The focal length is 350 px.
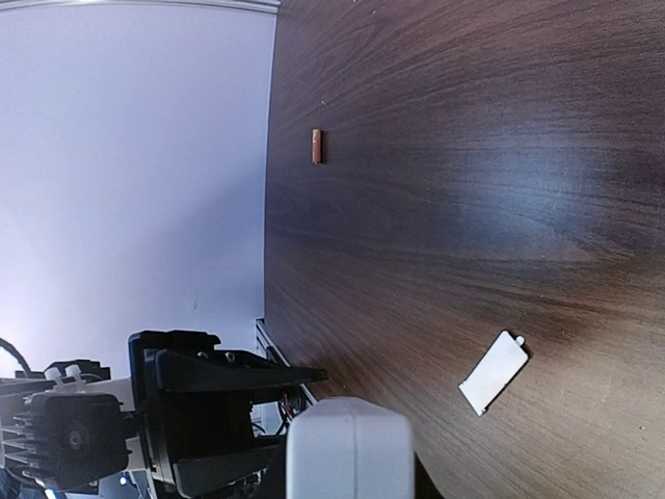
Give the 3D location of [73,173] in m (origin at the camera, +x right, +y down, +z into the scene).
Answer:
(-0.532, -0.150, 0.562)

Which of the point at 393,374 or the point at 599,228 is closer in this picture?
the point at 599,228

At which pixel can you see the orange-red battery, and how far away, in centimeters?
(318, 148), 43.2 centimeters

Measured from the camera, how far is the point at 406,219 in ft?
0.934

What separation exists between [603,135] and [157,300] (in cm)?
76.4

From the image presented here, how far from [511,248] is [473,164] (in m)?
0.062

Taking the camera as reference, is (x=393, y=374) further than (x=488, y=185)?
Yes

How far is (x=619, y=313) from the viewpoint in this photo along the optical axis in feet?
0.423

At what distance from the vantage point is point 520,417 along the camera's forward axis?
0.589 feet

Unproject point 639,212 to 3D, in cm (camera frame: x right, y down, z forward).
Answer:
(13.8, -1.6, 11.9)

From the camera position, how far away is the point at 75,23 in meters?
0.501

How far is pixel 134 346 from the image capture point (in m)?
0.160

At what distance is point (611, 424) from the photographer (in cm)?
12.5

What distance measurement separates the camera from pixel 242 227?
2.399ft

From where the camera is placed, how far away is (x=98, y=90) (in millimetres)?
557

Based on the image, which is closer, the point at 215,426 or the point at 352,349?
the point at 215,426

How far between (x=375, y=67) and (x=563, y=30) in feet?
0.667

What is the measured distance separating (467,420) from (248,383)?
0.543ft
